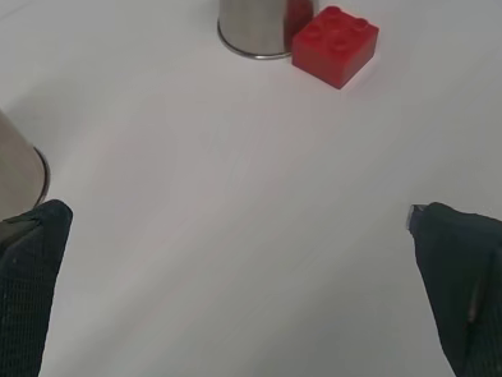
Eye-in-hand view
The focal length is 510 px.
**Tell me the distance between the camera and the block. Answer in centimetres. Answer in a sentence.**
The distance between the lens and the block is 24.6 centimeters.

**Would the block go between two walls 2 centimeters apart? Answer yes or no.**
no

